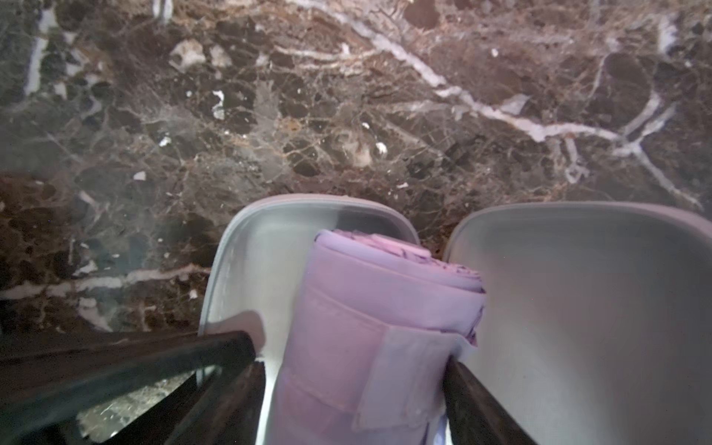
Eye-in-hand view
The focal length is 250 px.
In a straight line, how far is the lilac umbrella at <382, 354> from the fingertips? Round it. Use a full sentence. Right now, the lilac umbrella at <382, 354> is 3 centimetres from the gripper tips.
